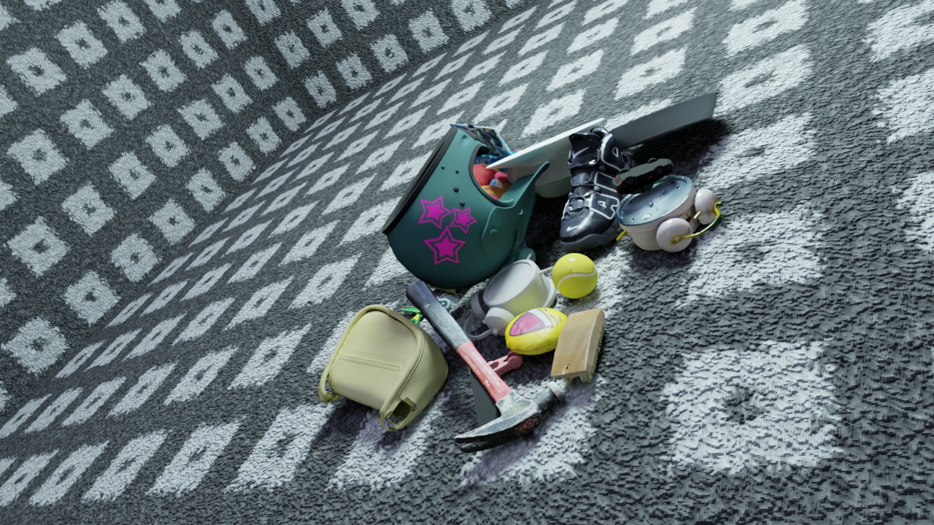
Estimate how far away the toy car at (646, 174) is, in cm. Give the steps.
Edge pixels: (615, 189), (672, 163)
Actual size across the view ≈ 9.3 cm
Size in pixels = √((672 - 615)² + (189 - 163)²) = 63 px
Focal length ≈ 670 px
Distance from the camera = focal length × actual size / size in pixels = 670 × 9.3 / 63 = 98.9 cm
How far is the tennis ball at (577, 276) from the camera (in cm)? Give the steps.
Edge pixels: (551, 276), (597, 276)
Actual size across the view ≈ 6.7 cm
Size in pixels = 597 - 551 = 46 px
Distance from the camera = focal length × actual size / size in pixels = 670 × 6.7 / 46 = 97.6 cm
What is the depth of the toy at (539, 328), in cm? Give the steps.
Edge pixels: (504, 330), (561, 330)
Actual size across the view ≈ 7.8 cm
Size in pixels = 561 - 504 = 57 px
Distance from the camera = focal length × actual size / size in pixels = 670 × 7.8 / 57 = 91.7 cm
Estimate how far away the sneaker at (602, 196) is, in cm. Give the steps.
Edge pixels: (603, 126), (590, 248)
Actual size across the view ≈ 19.9 cm
Size in pixels = √((603 - 590)² + (248 - 126)²) = 123 px
Distance from the camera = focal length × actual size / size in pixels = 670 × 19.9 / 123 = 108.4 cm
